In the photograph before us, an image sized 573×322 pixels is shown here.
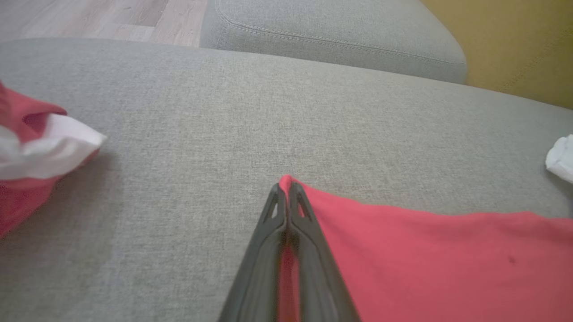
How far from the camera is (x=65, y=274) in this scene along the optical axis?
94mm

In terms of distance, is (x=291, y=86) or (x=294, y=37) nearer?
(x=291, y=86)

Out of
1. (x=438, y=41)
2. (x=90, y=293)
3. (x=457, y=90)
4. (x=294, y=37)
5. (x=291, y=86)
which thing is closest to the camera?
(x=90, y=293)

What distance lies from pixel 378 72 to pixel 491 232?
0.195 metres

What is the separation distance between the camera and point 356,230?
0.412 feet

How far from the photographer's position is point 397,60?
0.402m

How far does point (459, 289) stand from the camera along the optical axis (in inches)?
4.59

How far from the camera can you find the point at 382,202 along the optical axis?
144 mm

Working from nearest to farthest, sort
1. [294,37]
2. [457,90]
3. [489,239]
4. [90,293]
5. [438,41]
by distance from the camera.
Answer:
[90,293]
[489,239]
[457,90]
[294,37]
[438,41]

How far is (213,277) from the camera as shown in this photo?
0.105 metres

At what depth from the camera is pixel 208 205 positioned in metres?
0.124

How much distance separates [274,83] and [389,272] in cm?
17.3

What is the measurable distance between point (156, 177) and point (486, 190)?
0.782 feet

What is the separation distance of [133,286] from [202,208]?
47mm

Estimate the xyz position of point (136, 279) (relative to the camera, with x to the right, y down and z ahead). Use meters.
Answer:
(-0.070, 0.051, 0.099)

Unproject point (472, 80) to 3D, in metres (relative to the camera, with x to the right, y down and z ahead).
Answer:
(0.438, -0.214, 0.495)

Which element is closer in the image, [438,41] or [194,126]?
[194,126]

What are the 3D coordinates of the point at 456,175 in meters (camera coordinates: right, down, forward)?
(0.135, 0.004, 0.170)

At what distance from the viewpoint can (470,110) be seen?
0.237m

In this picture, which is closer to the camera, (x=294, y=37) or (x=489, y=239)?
(x=489, y=239)

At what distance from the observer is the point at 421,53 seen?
408mm

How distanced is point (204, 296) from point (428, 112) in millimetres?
245

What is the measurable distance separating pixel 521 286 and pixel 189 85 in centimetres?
27.1
